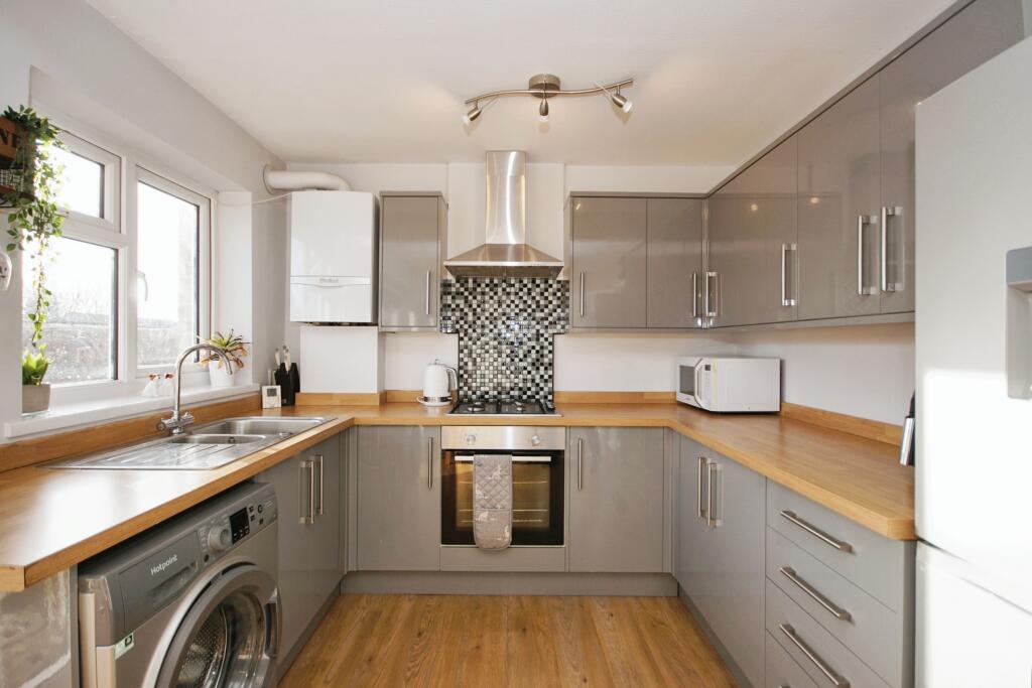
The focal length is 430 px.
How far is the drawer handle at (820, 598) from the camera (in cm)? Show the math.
Edges: (780, 567), (852, 623)
Physical size ≈ 22.5 cm
Apparent size = √((852 - 780)² + (623 - 567)²) = 91 px
Distance = focal length × physical size / apparent size = 430 × 22.5 / 91 = 106.3 cm
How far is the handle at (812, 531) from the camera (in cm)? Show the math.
Edges: (780, 511), (853, 553)
Physical size ≈ 21.4 cm
Apparent size = √((853 - 780)² + (553 - 511)²) = 84 px
Distance = focal length × physical size / apparent size = 430 × 21.4 / 84 = 109.5 cm
